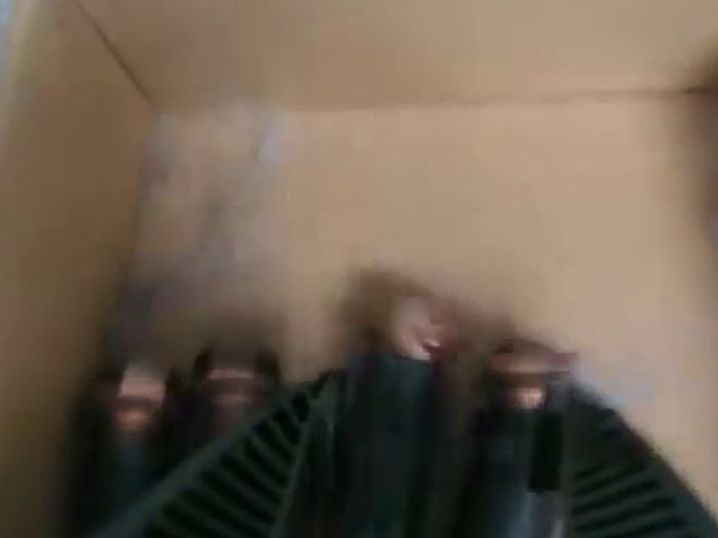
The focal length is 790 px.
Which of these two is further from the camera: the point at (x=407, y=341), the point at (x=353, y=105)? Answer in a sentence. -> I'd go with the point at (x=353, y=105).
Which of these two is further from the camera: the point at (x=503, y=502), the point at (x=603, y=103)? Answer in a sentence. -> I'd go with the point at (x=603, y=103).
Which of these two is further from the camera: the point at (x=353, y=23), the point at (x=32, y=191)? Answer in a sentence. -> I'd go with the point at (x=353, y=23).
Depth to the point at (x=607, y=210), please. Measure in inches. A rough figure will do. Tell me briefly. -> About 7 in.
